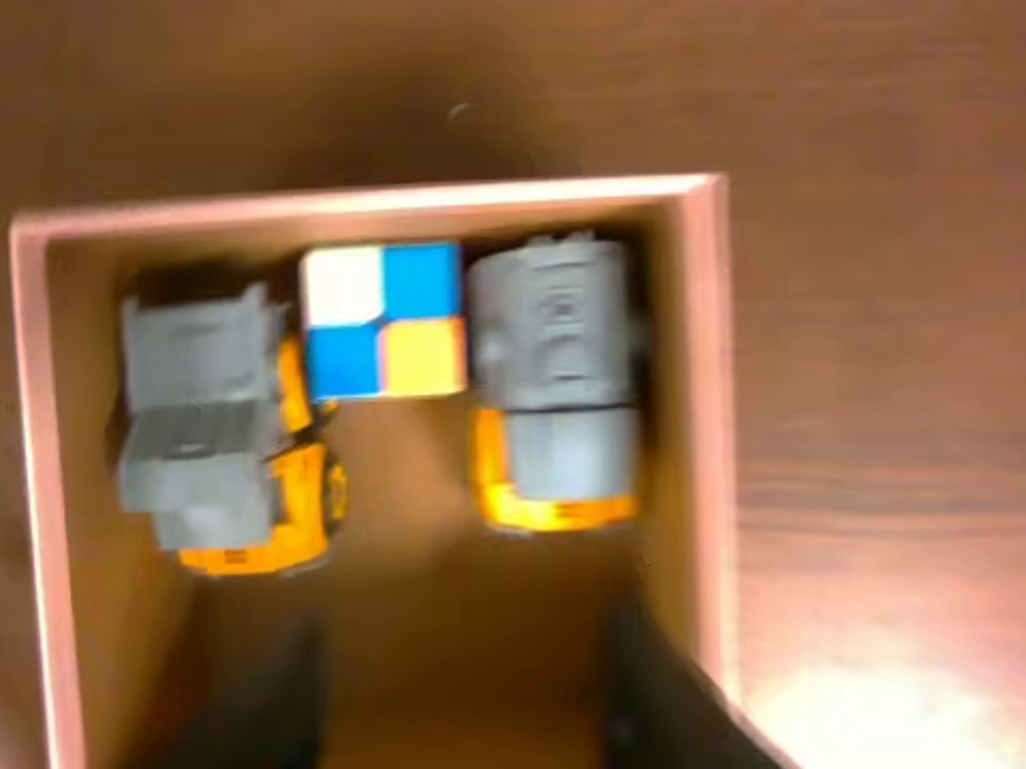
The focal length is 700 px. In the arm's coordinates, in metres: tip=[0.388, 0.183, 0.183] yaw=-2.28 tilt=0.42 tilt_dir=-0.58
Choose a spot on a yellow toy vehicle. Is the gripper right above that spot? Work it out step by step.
Yellow toy vehicle: at (236, 477)
Spot straight below the gripper: (467, 463)
Error right in the picture ≈ -0.070 m
Error up in the picture ≈ 0.005 m, ignoring height (the point only appears below the landing spot because of the viewpoint)
Picture right, in the arm's axes = (cos(yaw), sin(yaw)) = (cos(-2.28), sin(-2.28)) = (-0.651, -0.759)
Picture up, in the arm's axes = (-sin(yaw), cos(yaw)) = (0.759, -0.651)
Move = error right × picture right + error up × picture up = -0.070 × (-0.651, -0.759) + 0.005 × (0.759, -0.651) = (0.049, 0.050) m
New position = tip + move = (0.388, 0.183) + (0.049, 0.050) = (0.437, 0.233) m
Length of the move = √(0.049² + 0.050²) = 0.070 m
Lined up (within 0.02 m)? 0.070 ≥ 0.02, so no
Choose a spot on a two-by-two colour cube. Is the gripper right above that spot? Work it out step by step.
Two-by-two colour cube: at (383, 289)
Spot straight below the gripper: (467, 463)
Error right in the picture ≈ -0.028 m
Error up in the picture ≈ 0.065 m
Picture right, in the arm's axes = (cos(yaw), sin(yaw)) = (cos(-2.28), sin(-2.28)) = (-0.651, -0.759)
Picture up, in the arm's axes = (-sin(yaw), cos(yaw)) = (0.759, -0.651)
Move = error right × picture right + error up × picture up = -0.028 × (-0.651, -0.759) + 0.065 × (0.759, -0.651) = (0.068, -0.021) m
New position = tip + move = (0.388, 0.183) + (0.068, -0.021) = (0.456, 0.162) m
Length of the move = √(0.068² + (-0.021)²) = 0.071 m
Lined up (within 0.02 m)? 0.071 ≥ 0.02, so no
